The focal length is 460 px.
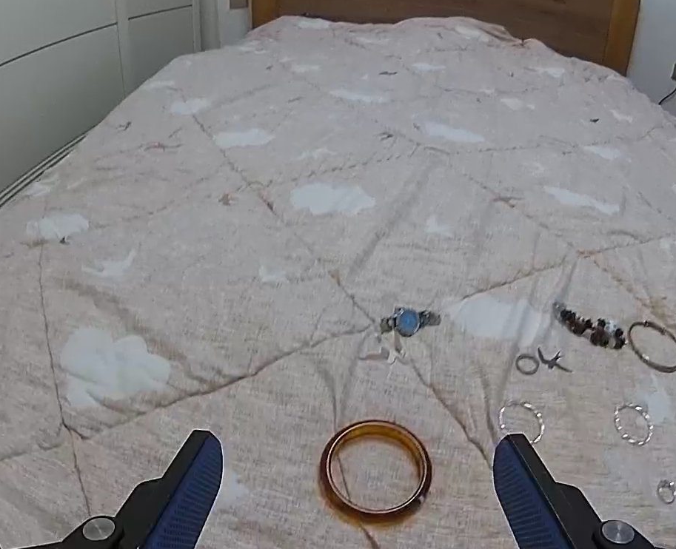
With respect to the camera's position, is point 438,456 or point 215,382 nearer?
point 438,456

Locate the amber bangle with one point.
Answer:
(375, 476)

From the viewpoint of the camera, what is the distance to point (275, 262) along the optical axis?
45.6 cm

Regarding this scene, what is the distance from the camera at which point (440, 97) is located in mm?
974

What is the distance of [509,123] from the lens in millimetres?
874

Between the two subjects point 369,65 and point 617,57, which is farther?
point 617,57

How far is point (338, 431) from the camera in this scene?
1.013ft

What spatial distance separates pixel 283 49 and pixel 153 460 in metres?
1.260

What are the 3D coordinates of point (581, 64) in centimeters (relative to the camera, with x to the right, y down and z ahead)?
(80.9, -73.8, 127.2)

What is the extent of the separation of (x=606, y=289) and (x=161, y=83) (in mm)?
1071

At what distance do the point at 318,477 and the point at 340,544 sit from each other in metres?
0.050

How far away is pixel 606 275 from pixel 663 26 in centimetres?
178.0

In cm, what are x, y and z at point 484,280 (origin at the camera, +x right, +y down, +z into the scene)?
(14.7, 0.4, 44.3)

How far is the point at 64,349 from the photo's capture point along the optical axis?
35.3 centimetres

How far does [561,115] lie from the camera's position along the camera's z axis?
3.187 feet

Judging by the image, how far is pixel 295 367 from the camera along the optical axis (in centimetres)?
34.8

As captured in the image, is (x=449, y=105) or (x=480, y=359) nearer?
(x=480, y=359)

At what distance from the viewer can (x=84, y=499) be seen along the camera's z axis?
254 mm
